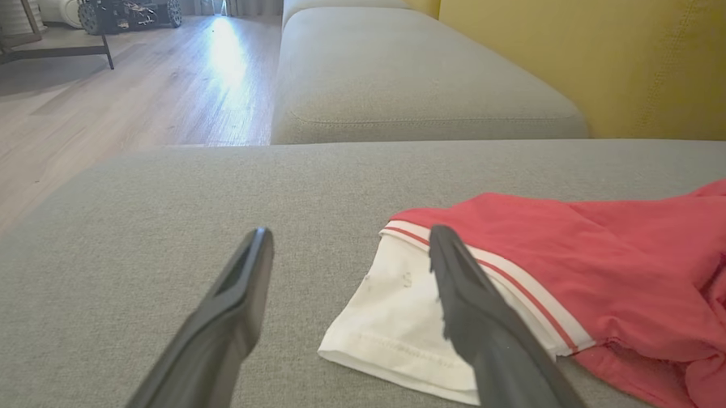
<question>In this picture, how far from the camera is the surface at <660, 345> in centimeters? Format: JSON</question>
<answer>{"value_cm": 21}</answer>
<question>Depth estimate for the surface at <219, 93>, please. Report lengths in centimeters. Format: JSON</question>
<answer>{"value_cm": 175}</answer>
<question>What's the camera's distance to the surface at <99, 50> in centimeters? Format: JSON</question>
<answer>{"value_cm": 198}</answer>
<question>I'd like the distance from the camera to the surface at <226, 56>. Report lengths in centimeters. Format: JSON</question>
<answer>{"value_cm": 230}</answer>
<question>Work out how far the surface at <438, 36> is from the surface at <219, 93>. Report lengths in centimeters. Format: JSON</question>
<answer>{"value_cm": 106}</answer>
